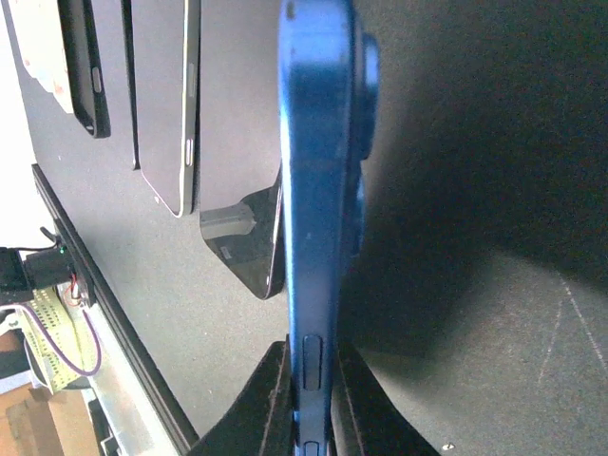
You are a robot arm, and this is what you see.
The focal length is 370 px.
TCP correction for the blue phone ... 0.00 m to the right, 0.07 m up
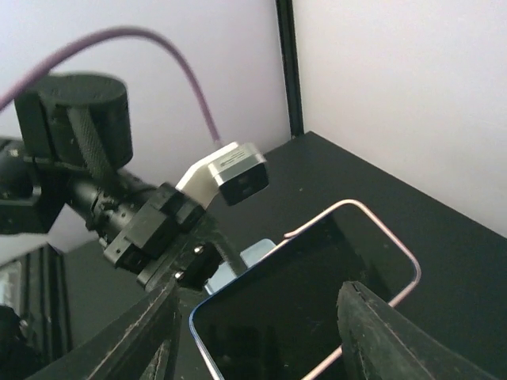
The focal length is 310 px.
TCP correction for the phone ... 0.01 m to the right, 0.09 m down
